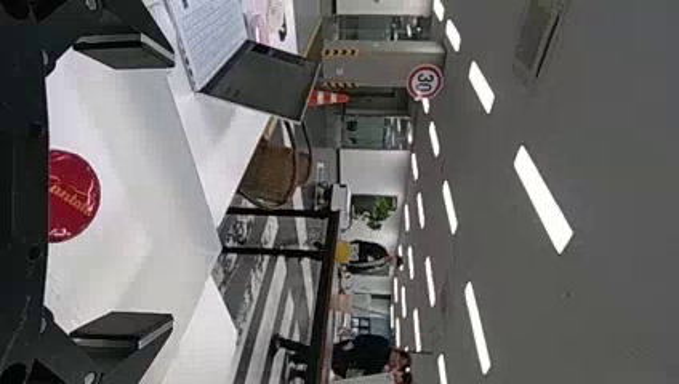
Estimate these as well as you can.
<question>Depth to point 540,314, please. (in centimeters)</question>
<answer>roughly 319.6 centimeters</answer>
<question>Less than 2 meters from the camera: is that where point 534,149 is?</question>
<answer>no</answer>
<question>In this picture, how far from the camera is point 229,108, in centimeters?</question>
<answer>roughly 96.0 centimeters</answer>
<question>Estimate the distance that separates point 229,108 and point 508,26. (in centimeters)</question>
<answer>roughly 441.4 centimeters</answer>
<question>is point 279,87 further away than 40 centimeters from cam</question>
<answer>yes</answer>
